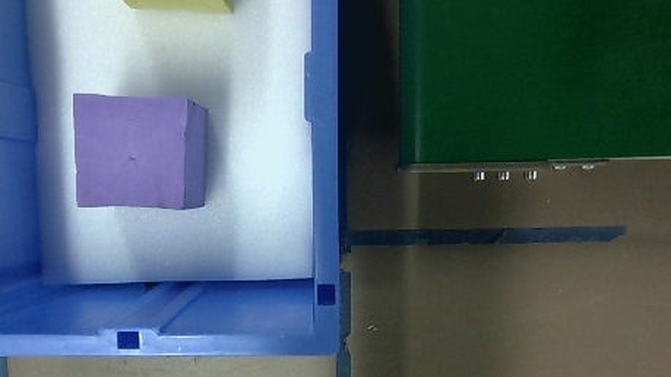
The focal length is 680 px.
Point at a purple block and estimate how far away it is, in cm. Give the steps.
Position in the image: (138, 145)
Edges: (75, 150), (205, 152)
Apparent span = sqrt((205 - 75)**2 + (152 - 150)**2) = 130 px
Real span ~ 7.1 cm
Distance = focal length * real span / apparent span = 680 * 7.1 / 130 = 37.1 cm
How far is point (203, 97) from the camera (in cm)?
40.3
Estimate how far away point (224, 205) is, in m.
0.411
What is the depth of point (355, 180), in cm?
44.0
